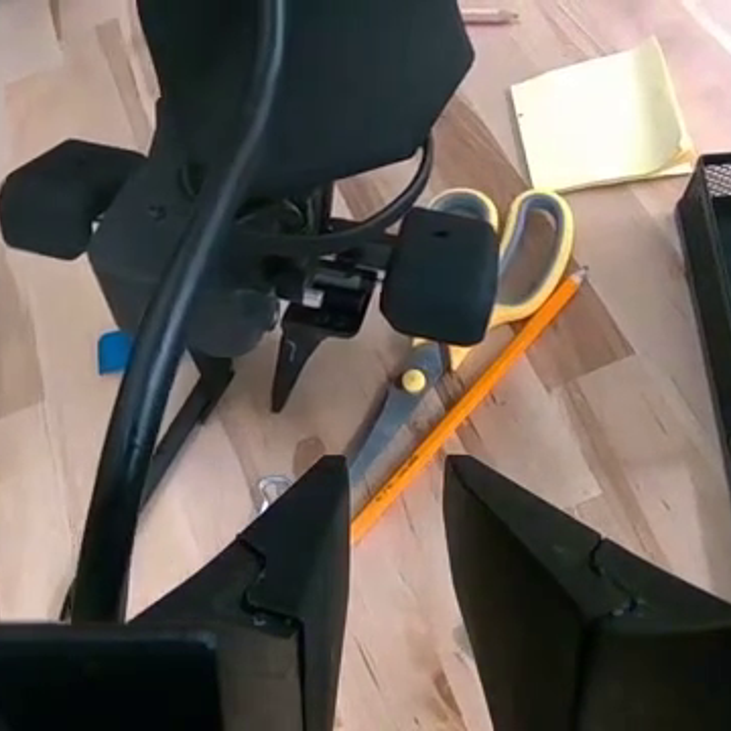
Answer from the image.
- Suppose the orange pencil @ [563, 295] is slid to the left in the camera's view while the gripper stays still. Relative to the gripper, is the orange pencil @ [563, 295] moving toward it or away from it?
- toward it
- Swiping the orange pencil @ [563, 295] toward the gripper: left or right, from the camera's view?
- left
